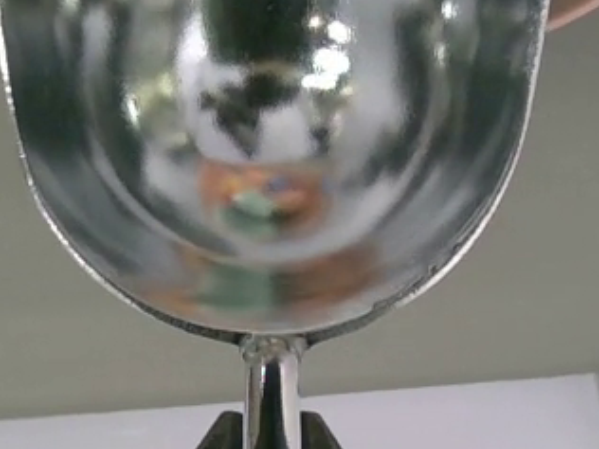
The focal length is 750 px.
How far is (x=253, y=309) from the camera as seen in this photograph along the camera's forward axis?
0.347ft

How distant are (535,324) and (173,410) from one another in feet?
0.924

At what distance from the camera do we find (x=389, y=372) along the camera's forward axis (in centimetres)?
52.7

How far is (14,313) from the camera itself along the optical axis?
0.331 metres

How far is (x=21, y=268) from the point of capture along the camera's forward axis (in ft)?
0.946

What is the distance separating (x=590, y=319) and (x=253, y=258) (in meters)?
0.413

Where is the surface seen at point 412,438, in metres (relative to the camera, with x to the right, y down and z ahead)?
(0.095, 0.179, 0.605)

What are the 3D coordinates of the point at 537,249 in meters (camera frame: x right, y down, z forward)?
(0.109, 0.012, 0.343)

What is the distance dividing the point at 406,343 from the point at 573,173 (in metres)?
0.211

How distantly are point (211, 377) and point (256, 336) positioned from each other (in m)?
0.382

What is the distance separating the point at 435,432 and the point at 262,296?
0.546 metres

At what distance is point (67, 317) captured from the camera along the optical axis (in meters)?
0.344

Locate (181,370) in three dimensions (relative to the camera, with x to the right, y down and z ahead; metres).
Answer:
(-0.073, 0.090, 0.452)

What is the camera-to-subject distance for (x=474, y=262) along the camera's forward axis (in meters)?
0.347

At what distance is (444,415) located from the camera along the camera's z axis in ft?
2.036

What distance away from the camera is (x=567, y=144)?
25.7 cm

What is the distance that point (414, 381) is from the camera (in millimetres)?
563

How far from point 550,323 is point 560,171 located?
21.2cm
